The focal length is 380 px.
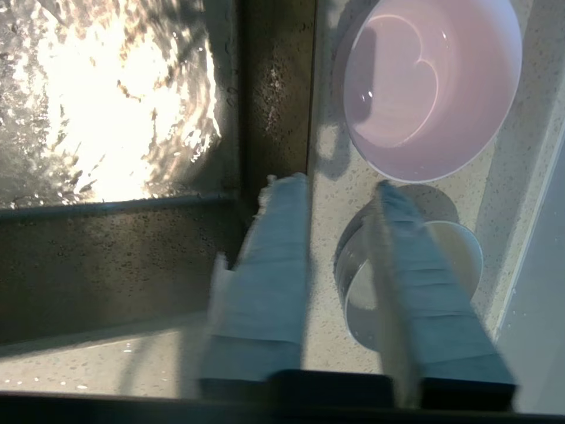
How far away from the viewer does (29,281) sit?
0.348m

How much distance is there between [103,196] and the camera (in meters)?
0.452

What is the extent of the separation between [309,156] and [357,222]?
0.235 feet

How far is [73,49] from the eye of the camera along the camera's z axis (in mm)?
396

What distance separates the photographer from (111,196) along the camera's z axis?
1.495ft

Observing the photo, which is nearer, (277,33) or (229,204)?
(277,33)

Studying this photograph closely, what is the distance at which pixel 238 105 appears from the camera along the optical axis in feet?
1.495

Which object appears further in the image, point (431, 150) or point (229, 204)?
point (229, 204)

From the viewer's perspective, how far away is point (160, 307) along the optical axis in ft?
1.077

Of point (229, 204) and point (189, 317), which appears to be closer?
point (189, 317)

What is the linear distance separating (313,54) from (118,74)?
26.2 cm

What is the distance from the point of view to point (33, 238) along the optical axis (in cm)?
40.4

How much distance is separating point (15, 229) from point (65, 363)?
0.661 ft

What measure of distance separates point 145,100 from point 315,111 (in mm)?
247

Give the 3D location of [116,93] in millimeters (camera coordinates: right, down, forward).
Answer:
(-181, -129, 421)

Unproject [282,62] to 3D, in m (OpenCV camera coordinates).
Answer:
(0.000, -0.122, 0.309)

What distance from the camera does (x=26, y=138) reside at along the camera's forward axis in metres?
0.413

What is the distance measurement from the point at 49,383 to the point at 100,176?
0.234m

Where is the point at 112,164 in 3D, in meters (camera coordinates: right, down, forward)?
(-0.195, -0.055, 0.444)

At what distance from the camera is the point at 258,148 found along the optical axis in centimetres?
41.0

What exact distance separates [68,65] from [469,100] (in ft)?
1.268
